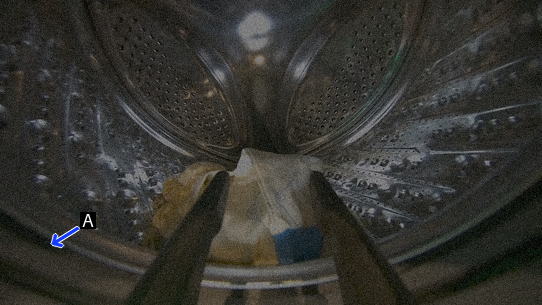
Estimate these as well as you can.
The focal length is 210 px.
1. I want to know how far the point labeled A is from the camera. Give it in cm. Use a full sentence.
Measured from the camera, the point labeled A is 12.9 centimeters away.
